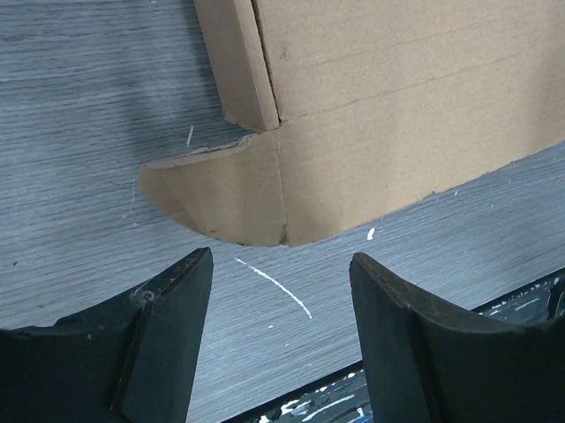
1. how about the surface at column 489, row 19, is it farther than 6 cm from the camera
Yes.
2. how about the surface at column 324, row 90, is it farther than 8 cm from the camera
Yes.
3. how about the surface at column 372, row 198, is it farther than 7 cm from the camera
Yes.
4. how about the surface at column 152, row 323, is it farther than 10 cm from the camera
No.
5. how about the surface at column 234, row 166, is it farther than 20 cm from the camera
No.
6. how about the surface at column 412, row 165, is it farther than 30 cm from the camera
No.
